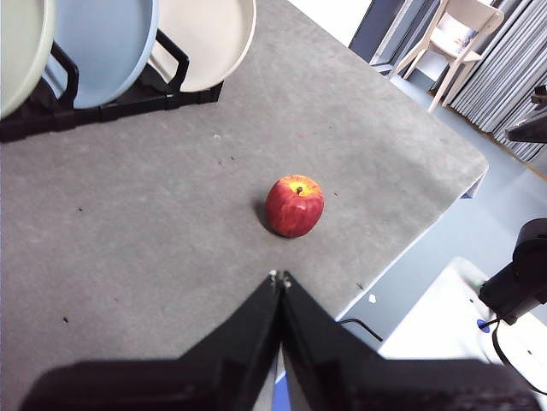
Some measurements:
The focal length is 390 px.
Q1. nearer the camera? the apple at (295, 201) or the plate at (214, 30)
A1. The closer one is the apple.

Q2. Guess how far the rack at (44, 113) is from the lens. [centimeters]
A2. Its depth is about 45 cm.

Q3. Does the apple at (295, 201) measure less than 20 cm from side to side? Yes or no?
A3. Yes

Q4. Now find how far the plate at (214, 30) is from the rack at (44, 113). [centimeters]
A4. Roughly 27 cm.

